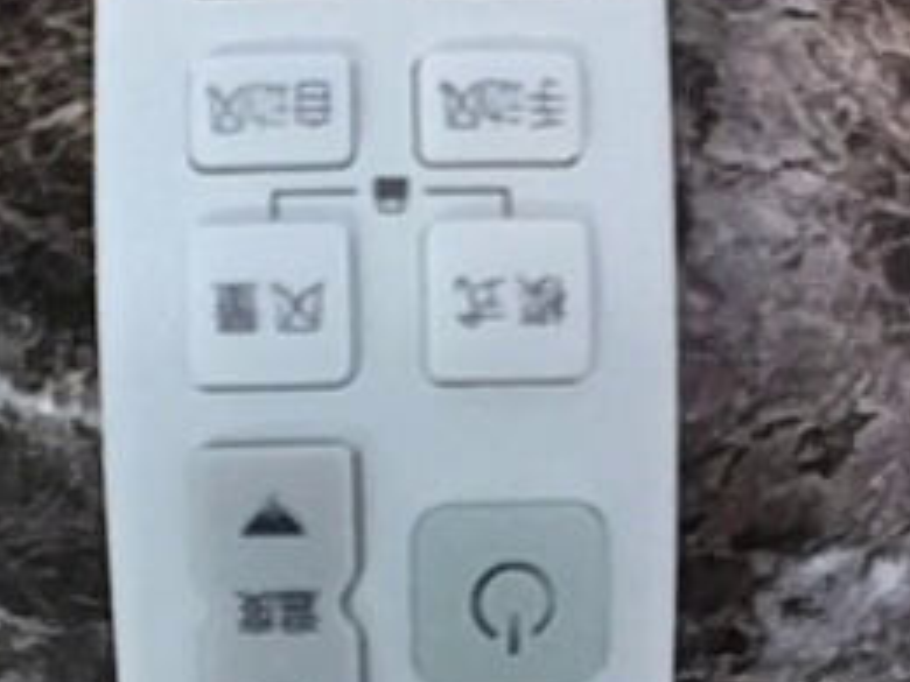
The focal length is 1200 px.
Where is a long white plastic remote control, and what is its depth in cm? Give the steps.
Position in the image: (390, 155)
Edge pixels: (106, 451), (673, 451)
Size in the image = 673 - 106 = 567 px
Real size ≈ 3.7 cm
Distance from the camera = focal length · real size / size in the image = 1200 · 3.7 / 567 = 7.8 cm
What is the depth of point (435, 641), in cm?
7.7
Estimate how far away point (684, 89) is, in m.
0.088
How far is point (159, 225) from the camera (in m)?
0.075
